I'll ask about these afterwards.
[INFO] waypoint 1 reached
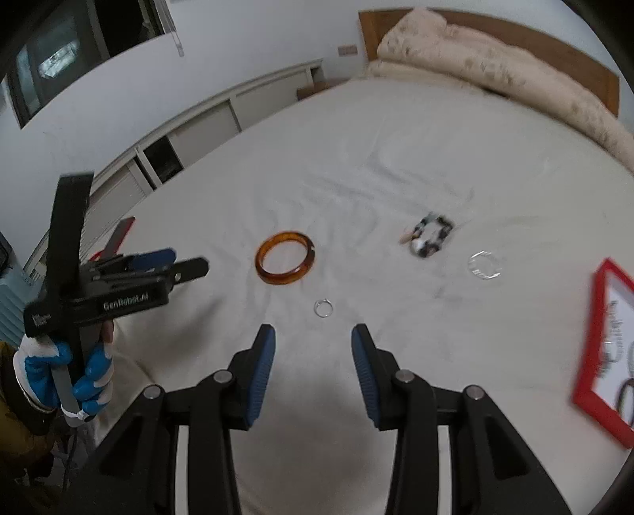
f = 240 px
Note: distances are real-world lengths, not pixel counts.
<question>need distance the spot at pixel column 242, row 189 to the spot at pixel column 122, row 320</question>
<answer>Between the spot at pixel column 242, row 189 and the spot at pixel column 122, row 320, the distance is 32.8 cm.</answer>
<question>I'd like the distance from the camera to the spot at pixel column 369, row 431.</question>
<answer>Relative to the camera, the spot at pixel column 369, row 431 sits at a depth of 16.0 cm.</answer>
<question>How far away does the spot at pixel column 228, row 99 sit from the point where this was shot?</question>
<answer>Judging by eye, the spot at pixel column 228, row 99 is 115.7 cm from the camera.</answer>
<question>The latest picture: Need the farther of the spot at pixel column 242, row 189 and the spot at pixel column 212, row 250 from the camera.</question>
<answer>Of the spot at pixel column 242, row 189 and the spot at pixel column 212, row 250, the one with the larger depth is the spot at pixel column 242, row 189.</answer>
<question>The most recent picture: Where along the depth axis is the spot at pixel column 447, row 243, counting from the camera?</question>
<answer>From where the picture was taken, the spot at pixel column 447, row 243 is about 25.9 cm away.</answer>
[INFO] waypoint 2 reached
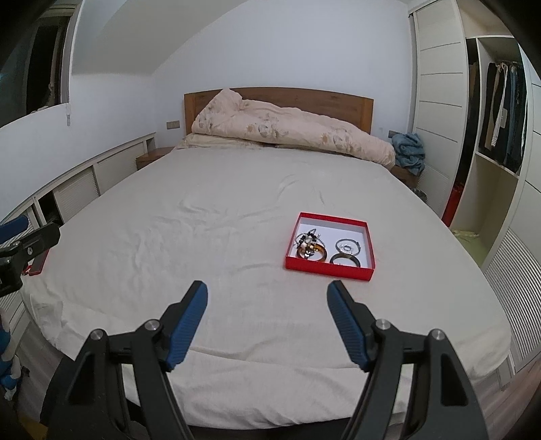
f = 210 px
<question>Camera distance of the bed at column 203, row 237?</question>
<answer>Looking through the camera, the bed at column 203, row 237 is about 55.8 cm away.</answer>
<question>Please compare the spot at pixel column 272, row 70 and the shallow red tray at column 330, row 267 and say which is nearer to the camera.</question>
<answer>In this photo, of the spot at pixel column 272, row 70 and the shallow red tray at column 330, row 267, the one closer to the camera is the shallow red tray at column 330, row 267.</answer>
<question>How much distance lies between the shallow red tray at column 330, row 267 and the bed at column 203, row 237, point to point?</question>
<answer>The 3D distance between the shallow red tray at column 330, row 267 and the bed at column 203, row 237 comes to 34.4 cm.</answer>
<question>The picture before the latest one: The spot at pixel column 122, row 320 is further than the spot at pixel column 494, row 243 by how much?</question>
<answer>Behind the spot at pixel column 494, row 243, at a greater camera distance, sits the spot at pixel column 122, row 320, by 5.8 cm.</answer>
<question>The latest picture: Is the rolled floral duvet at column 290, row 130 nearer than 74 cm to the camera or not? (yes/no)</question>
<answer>no</answer>
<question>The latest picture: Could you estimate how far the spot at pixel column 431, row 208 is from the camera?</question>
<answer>The camera sees the spot at pixel column 431, row 208 at a depth of 135.7 cm.</answer>
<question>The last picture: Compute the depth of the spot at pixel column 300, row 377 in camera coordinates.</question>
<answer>The spot at pixel column 300, row 377 lies at roughly 25.4 cm from the camera.</answer>
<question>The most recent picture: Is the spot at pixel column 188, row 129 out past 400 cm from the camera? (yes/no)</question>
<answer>no</answer>
